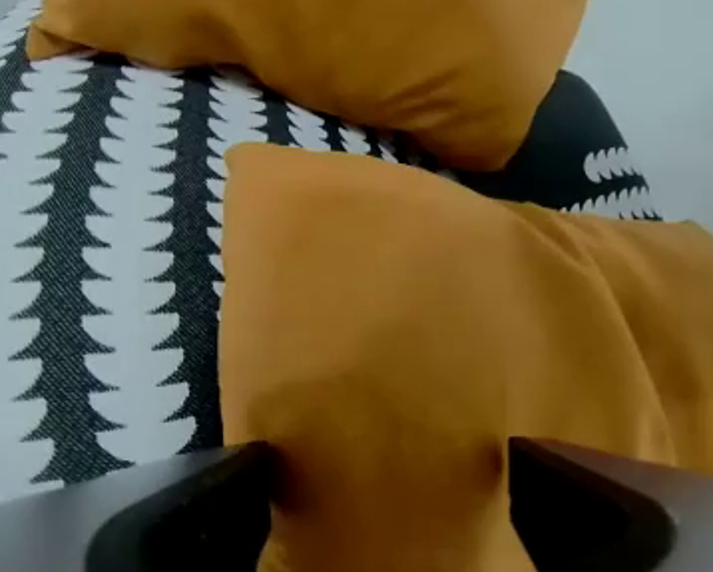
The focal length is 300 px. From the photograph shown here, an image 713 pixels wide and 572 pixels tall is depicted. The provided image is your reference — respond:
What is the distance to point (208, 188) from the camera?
0.172 m

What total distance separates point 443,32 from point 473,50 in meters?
0.039

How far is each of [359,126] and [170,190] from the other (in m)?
0.207

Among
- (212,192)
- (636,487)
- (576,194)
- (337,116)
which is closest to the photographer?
(636,487)

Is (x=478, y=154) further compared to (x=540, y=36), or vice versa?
(x=478, y=154)

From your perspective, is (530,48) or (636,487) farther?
(530,48)

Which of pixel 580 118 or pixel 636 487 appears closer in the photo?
pixel 636 487

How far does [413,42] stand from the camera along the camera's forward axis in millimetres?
216

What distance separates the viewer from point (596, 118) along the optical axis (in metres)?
0.347

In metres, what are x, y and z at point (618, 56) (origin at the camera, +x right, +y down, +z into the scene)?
(0.449, -0.433, 0.347)

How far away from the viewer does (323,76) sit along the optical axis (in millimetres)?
233

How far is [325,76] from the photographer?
0.234 metres

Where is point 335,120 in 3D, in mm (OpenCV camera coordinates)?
(-24, -161, 278)

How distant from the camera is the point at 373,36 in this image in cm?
20.7

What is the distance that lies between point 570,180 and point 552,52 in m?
0.173

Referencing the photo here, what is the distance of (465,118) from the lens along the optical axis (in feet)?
0.983

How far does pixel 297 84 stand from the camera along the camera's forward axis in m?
0.237

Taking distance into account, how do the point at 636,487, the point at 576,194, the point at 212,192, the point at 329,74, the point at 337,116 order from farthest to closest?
the point at 576,194 → the point at 337,116 → the point at 329,74 → the point at 212,192 → the point at 636,487

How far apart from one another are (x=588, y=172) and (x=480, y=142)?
171 millimetres

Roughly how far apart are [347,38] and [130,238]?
210 millimetres

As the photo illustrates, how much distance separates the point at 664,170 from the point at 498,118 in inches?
11.68

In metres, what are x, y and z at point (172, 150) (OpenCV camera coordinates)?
(-0.114, -0.083, 0.168)

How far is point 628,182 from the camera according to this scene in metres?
0.313
